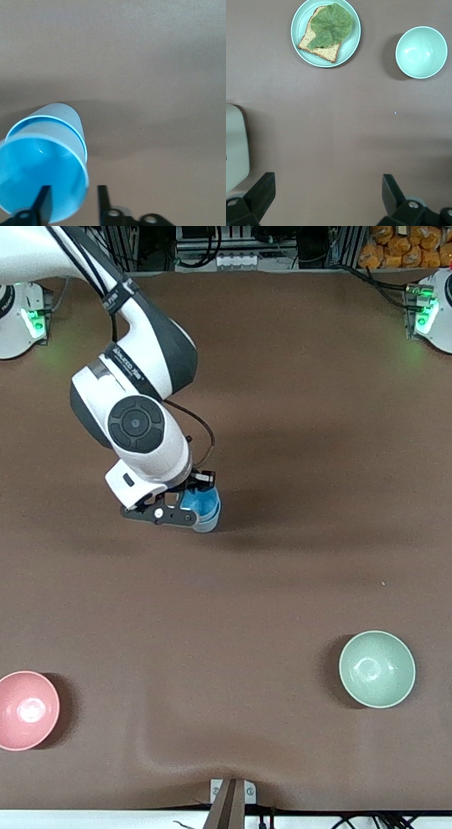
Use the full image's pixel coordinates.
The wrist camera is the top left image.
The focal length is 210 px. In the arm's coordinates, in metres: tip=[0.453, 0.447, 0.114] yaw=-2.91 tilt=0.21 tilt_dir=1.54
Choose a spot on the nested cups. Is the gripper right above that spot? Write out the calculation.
Nested cups: pixel (38, 173)
Going straight down, the gripper lands at: (83, 137)
Offset right in the picture ~ -0.043 m
Offset up in the picture ~ -0.014 m
Picture right, in the arm's axes = (cos(yaw), sin(yaw)) = (cos(-2.91), sin(-2.91)) = (-0.973, -0.230)
Picture up, in the arm's axes = (-sin(yaw), cos(yaw)) = (0.230, -0.973)
Move = offset right * picture right + offset up * picture up = -0.043 * (-0.973, -0.230) + (-0.014) * (0.230, -0.973) = (0.039, 0.024) m
New position = tip + move = (0.453, 0.447) + (0.039, 0.024) = (0.492, 0.471) m
Length of the move = sqrt(0.039**2 + 0.024**2) = 0.046 m
Lined up (within 0.02 m)? 0.046 >= 0.02, so no
